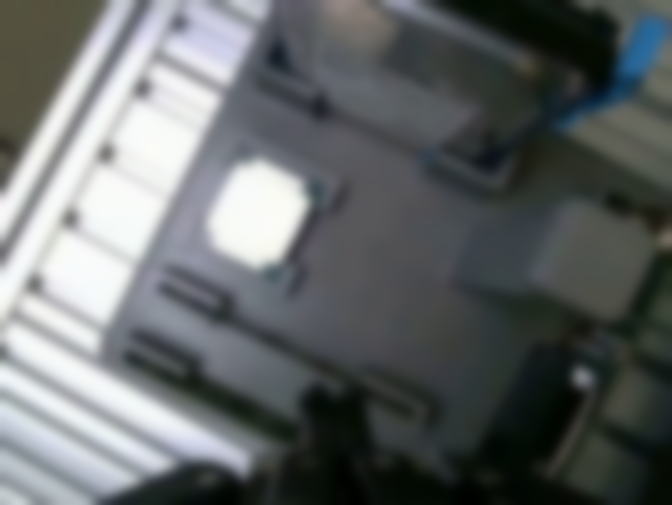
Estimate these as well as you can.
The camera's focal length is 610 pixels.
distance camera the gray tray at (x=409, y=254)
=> 30.9 centimetres.
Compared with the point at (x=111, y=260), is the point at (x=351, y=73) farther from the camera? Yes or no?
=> No.
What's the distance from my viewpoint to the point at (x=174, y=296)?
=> 27.9 centimetres.
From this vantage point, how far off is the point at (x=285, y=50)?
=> 25.3 centimetres.
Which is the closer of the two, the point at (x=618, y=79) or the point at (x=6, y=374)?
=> The point at (x=618, y=79).
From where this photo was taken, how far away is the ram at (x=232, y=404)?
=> 28.9 centimetres.
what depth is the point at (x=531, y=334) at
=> 31.1 centimetres.
